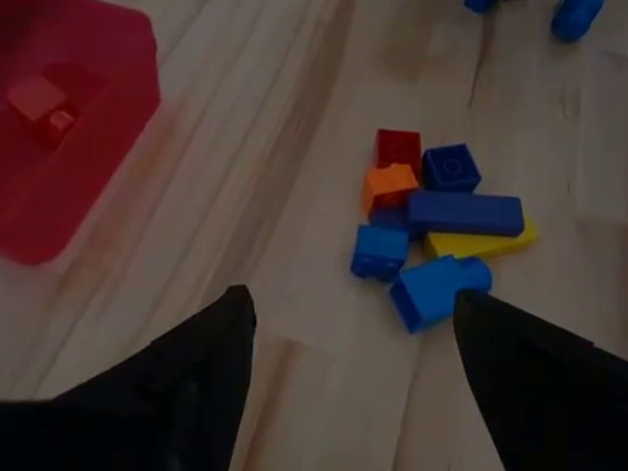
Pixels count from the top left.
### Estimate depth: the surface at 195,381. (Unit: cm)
6.7 centimetres

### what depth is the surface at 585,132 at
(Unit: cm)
38.1 centimetres

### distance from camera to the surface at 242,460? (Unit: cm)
25.9 centimetres

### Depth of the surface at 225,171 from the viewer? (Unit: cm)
34.6 centimetres

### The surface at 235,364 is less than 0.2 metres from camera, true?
yes

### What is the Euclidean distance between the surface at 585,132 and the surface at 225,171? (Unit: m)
0.298 metres

